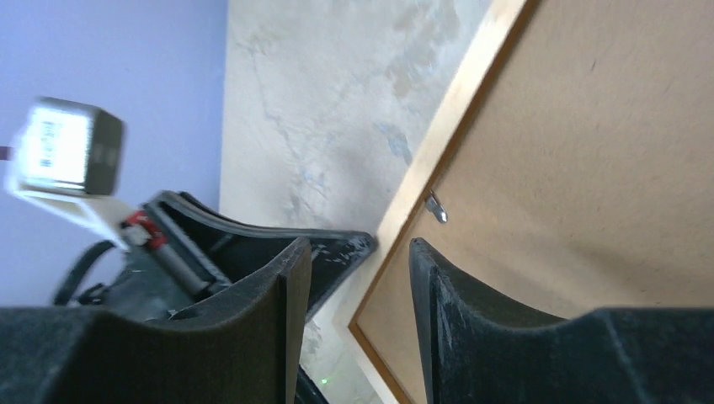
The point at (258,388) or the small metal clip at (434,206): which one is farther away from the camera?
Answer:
The small metal clip at (434,206).
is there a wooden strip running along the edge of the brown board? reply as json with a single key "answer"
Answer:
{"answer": "yes"}
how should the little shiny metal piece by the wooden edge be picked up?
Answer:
gently, with the fingertips
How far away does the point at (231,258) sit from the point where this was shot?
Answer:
19 centimetres.
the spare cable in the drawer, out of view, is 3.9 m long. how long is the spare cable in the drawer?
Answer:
the spare cable is 3.9 m long.
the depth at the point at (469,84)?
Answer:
17 centimetres.
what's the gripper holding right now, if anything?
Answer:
nothing, the jaws are open
